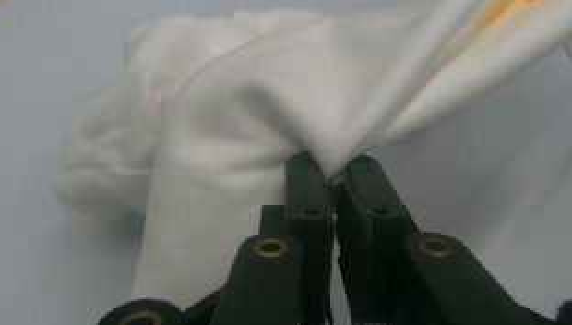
Prompt: What's the range from the camera to the cloth at (264, 124)?
Response: 10.3 centimetres

Prompt: What's the length of the vector from the cloth at (264, 124) to point (460, 65)?
Response: 5.3 centimetres

Prompt: is the camera less than 20 centimetres away from point (351, 274)
Response: Yes

Prompt: nearer the camera? point (286, 272) or point (460, 65)
Response: Point (286, 272)

Prompt: How far is point (560, 178) from me, looking through this camera?
Response: 24.0 centimetres

